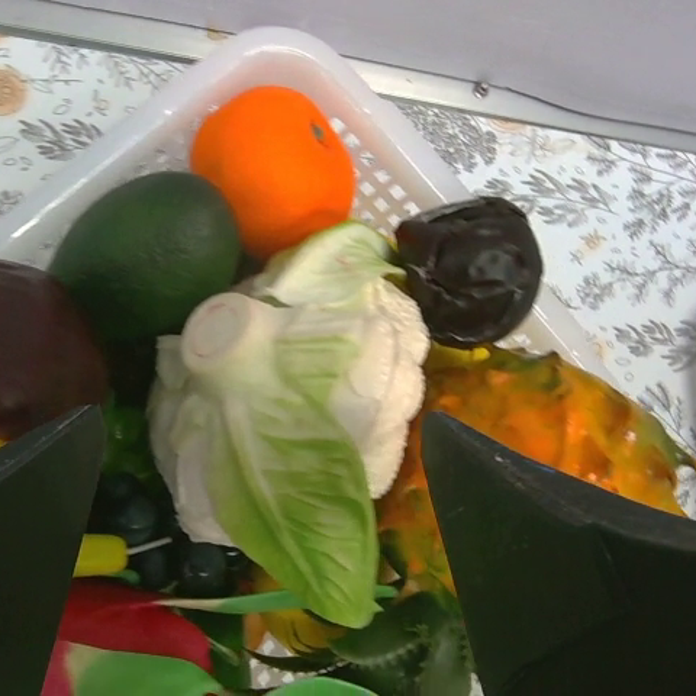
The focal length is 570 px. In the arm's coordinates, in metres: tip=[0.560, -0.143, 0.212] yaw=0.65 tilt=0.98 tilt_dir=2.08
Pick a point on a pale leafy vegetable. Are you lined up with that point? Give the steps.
Pale leafy vegetable: pixel (292, 392)
Going straight down, the gripper lands at: (241, 419)
Offset right in the image ≈ 0.016 m
Offset up in the image ≈ 0.009 m
Image right, in the arm's axes = (cos(yaw), sin(yaw)) = (cos(0.65), sin(0.65)) = (0.796, 0.605)
Image up, in the arm's axes = (-sin(yaw), cos(yaw)) = (-0.605, 0.796)
Move = offset right × image right + offset up × image up = 0.016 × (0.796, 0.605) + 0.009 × (-0.605, 0.796) = (0.007, 0.017) m
Target = tip + move = (0.560, -0.143) + (0.007, 0.017) = (0.567, -0.126) m
Distance to move = √(0.007² + 0.017²) = 0.018 m
Lined up (within 0.02 m)? 0.018 < 0.02, so yes
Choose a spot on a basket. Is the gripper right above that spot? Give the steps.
Basket: pixel (292, 58)
Going straight down, the gripper lands at: (241, 419)
Offset right in the image ≈ 0.028 m
Offset up in the image ≈ 0.151 m
Image right, in the arm's axes = (cos(yaw), sin(yaw)) = (cos(0.65), sin(0.65)) = (0.796, 0.605)
Image up, in the arm's axes = (-sin(yaw), cos(yaw)) = (-0.605, 0.796)
Move = offset right × image right + offset up × image up = 0.028 × (0.796, 0.605) + 0.151 × (-0.605, 0.796) = (-0.069, 0.137) m
Target = tip + move = (0.560, -0.143) + (-0.069, 0.137) = (0.491, -0.006) m
Distance to move = √((-0.069)² + 0.137²) = 0.153 m
Lined up (within 0.02 m)? 0.153 ≥ 0.02, so no
